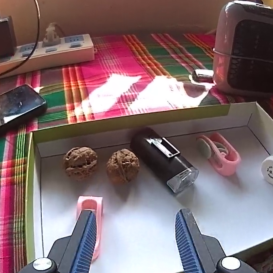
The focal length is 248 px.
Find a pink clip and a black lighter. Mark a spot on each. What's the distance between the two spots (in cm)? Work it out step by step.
Pink clip: at (219, 153), depth ≈ 21.8 cm
Black lighter: at (163, 163), depth ≈ 20.6 cm
Offset in the image plane ≈ 5.5 cm
Depth offset = 21.8 − 20.6 = 1.2 cm
Distance = √(offset in the image plane² + depth offset²) = √(5.5² + 1.2²) = 5.6 cm
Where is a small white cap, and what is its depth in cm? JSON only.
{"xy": [272, 169], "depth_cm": 20.6}
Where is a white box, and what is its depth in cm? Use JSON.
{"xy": [54, 201], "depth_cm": 19.7}
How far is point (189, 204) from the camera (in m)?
0.201
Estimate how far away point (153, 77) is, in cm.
35.0
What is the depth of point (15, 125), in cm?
26.4
